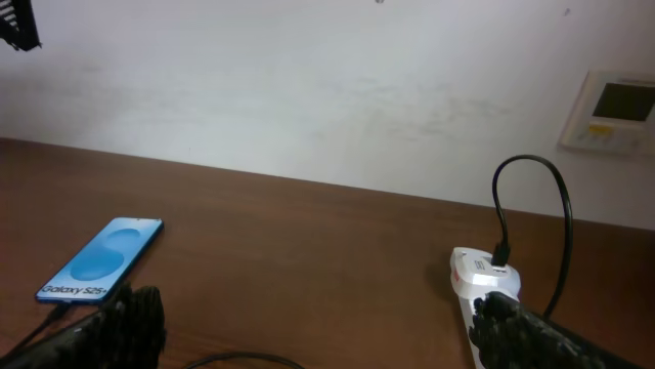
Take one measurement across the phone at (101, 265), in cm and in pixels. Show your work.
Physical size ≈ 15.1 cm
Edge pixels: (64, 301), (150, 219)
Size in the image = √((150 - 64)² + (301 - 219)²) = 119 px
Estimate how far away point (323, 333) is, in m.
0.35
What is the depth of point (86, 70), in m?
0.64
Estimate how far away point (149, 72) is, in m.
0.62
